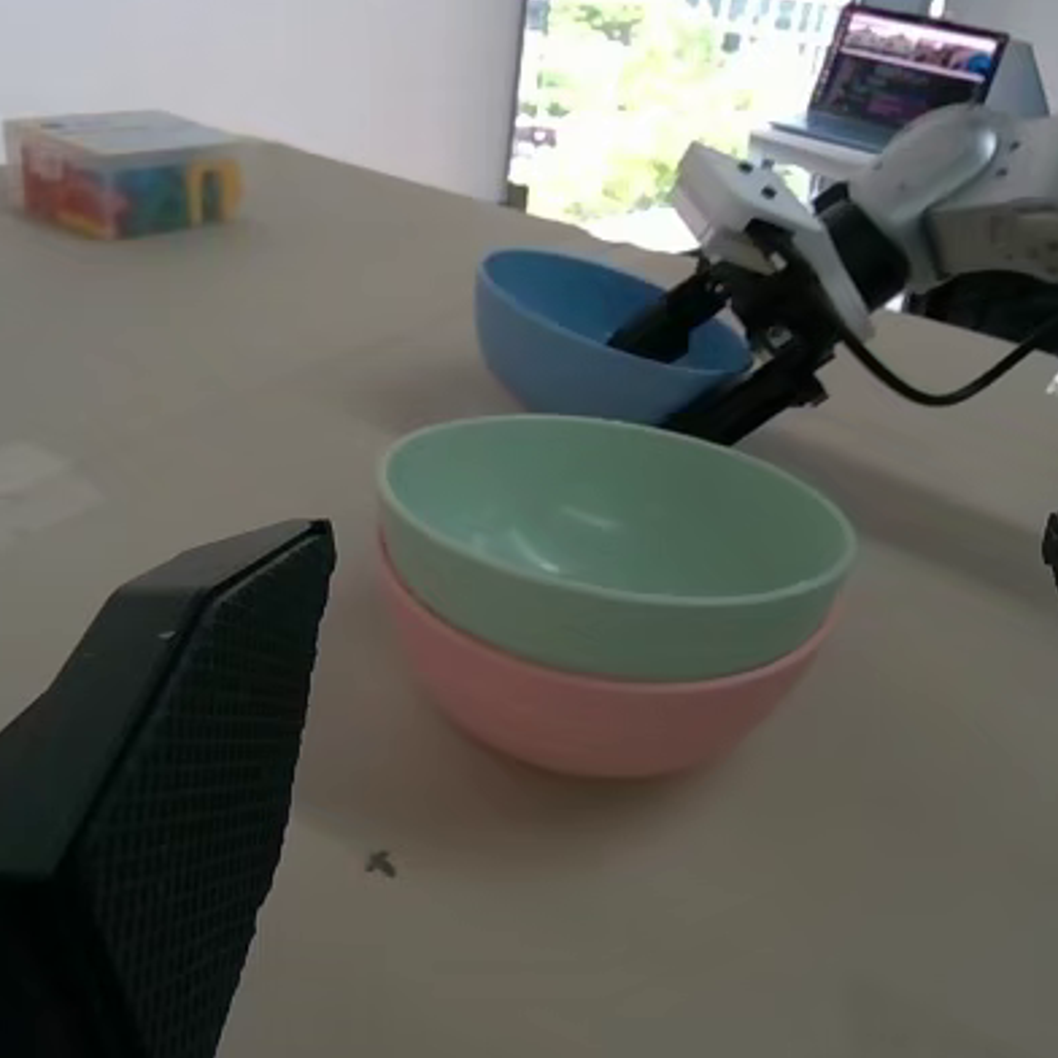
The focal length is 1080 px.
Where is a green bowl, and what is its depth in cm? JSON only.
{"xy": [605, 549], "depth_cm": 36.8}
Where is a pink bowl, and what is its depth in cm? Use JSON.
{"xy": [562, 724], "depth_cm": 26.4}
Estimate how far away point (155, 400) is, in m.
0.469
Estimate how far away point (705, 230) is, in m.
0.436
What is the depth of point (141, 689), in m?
0.067
